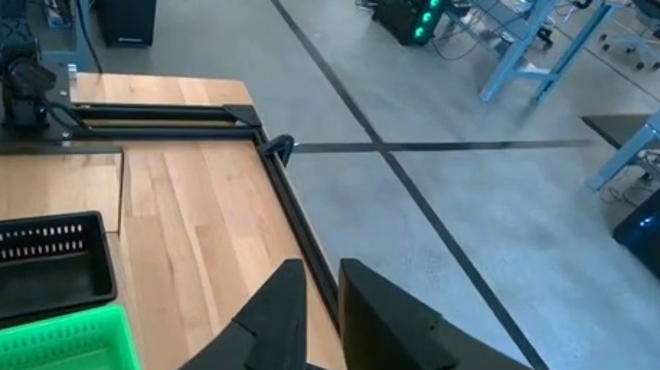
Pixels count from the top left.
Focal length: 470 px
Compared with the jaws, the green basket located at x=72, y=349 is off to the left.
Aligning the fingers with the green basket, as seen in the wrist camera, takes a vertical move of 0.228 metres down.
Along the gripper's pointing direction, the green basket lies ahead of the fingertips by 0.266 metres.
